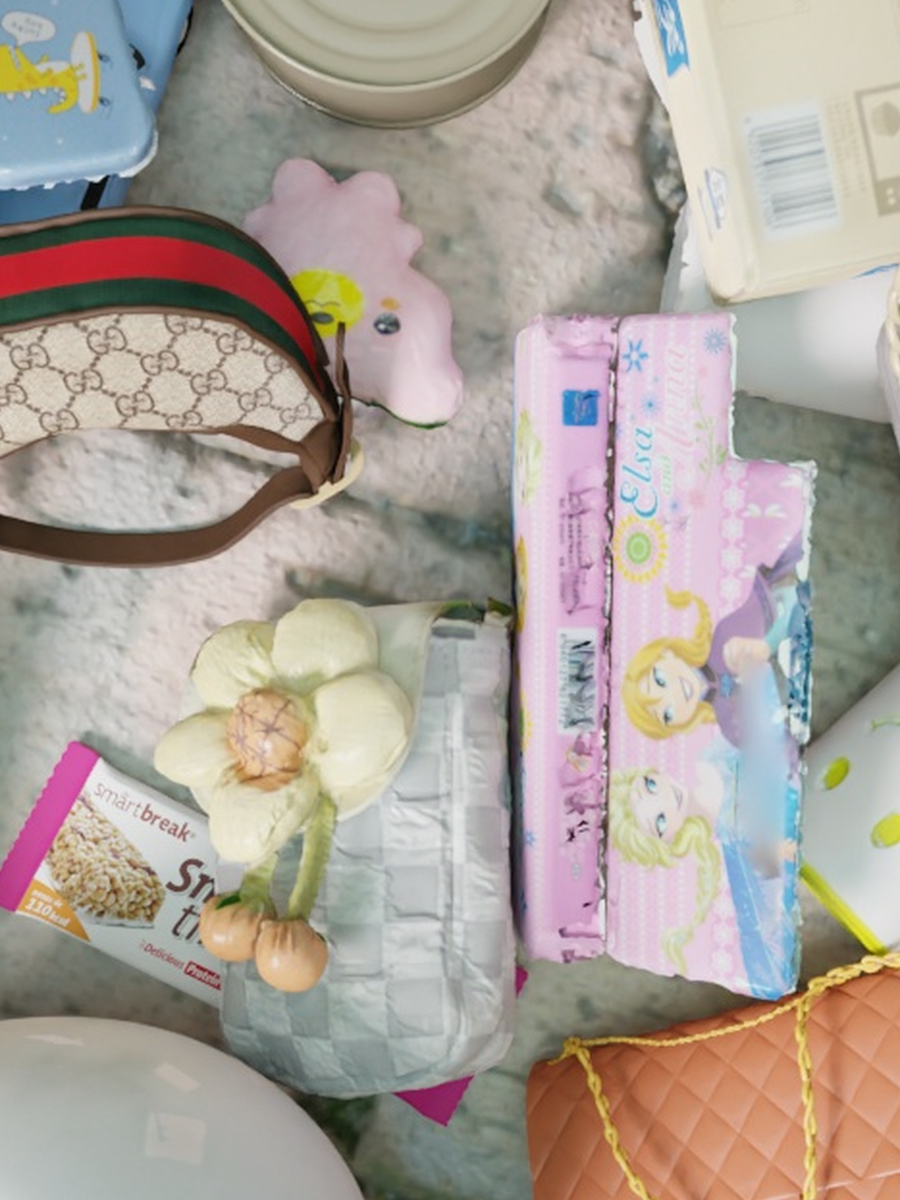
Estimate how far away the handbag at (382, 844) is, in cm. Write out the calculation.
Edges: (335, 600), (335, 1097)
Actual size ≈ 17.1 cm
Apparent size = 1097 - 600 = 497 px
Focal length ≈ 1770 px
Depth = focal length * actual size / apparent size = 1770 * 17.1 / 497 = 60.9 cm
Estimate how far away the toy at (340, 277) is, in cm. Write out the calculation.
Edges: (288, 159), (455, 415)
Actual size ≈ 11.1 cm
Apparent size = sqrt((455 - 288)^2 + (415 - 159)^2) = 306 px
Depth = focal length * actual size / apparent size = 1770 * 11.1 / 306 = 64.2 cm
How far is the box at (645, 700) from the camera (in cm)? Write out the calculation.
Edges: (662, 315), (662, 973)
Actual size ≈ 22.9 cm
Apparent size = 973 - 315 = 658 px
Depth = focal length * actual size / apparent size = 1770 * 22.9 / 658 = 61.6 cm
